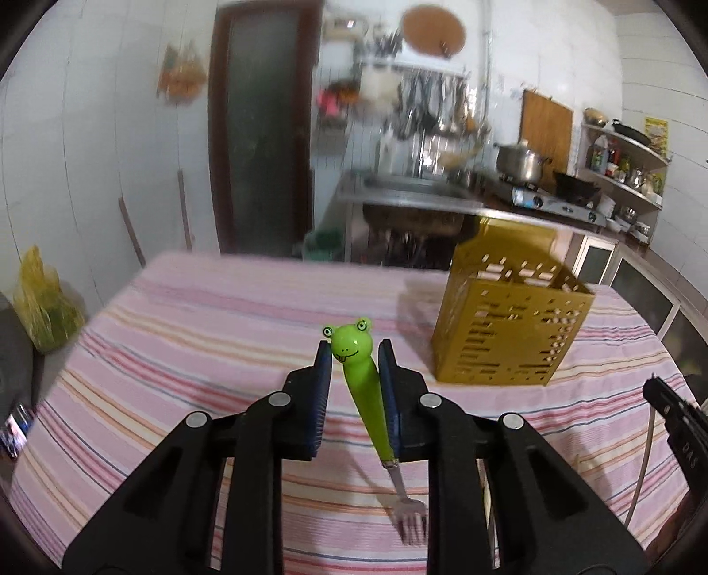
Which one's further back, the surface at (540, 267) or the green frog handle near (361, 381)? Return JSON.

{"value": "surface at (540, 267)"}

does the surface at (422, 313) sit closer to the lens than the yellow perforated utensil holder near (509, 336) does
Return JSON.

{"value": false}

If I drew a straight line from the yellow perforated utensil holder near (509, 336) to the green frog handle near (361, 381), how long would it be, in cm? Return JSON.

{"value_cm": 19.4}

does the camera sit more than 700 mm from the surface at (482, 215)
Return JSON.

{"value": true}

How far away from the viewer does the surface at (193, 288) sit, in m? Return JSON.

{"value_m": 0.371}

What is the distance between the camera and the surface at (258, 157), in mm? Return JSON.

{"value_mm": 1400}

